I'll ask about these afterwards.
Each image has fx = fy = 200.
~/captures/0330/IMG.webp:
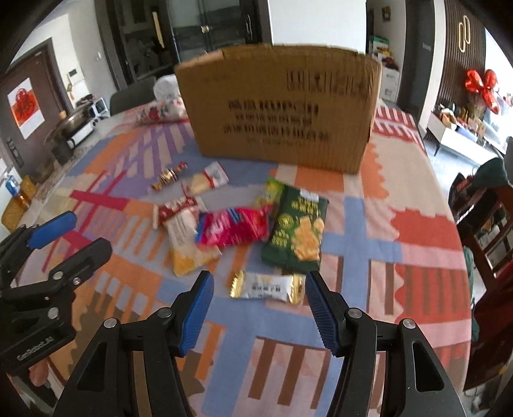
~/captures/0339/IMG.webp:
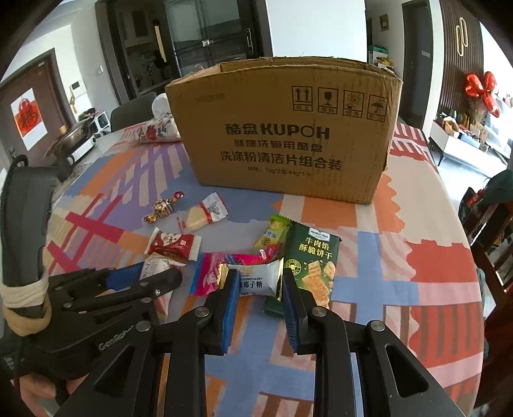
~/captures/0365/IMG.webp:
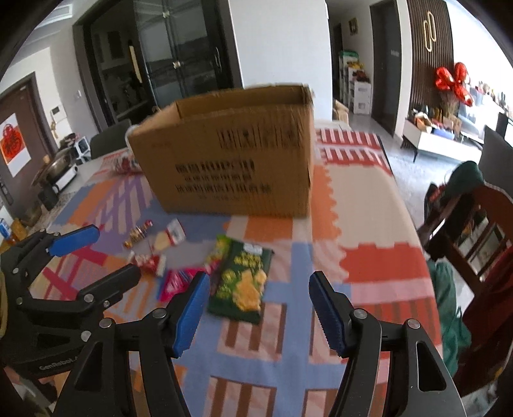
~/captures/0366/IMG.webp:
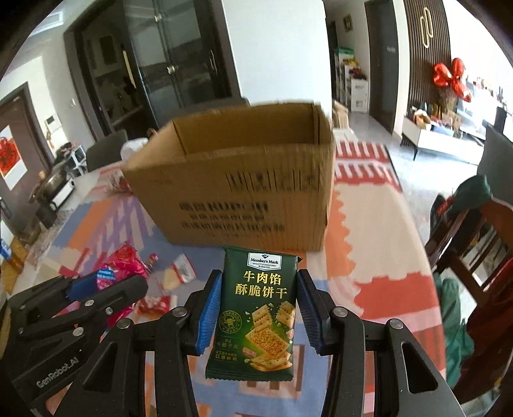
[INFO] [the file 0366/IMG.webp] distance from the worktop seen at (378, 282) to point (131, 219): 17.7 inches
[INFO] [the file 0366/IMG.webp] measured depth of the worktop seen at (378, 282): 7.8 inches
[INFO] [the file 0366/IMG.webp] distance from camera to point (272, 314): 3.9 inches
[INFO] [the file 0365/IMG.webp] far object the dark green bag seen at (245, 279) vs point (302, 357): the dark green bag seen at (245, 279)
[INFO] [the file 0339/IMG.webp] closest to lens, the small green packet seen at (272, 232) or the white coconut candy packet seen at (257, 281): the white coconut candy packet
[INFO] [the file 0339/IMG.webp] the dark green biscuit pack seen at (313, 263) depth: 6.0 inches
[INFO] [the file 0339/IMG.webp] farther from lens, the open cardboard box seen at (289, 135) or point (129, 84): point (129, 84)
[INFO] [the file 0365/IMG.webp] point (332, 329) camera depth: 2.9 inches
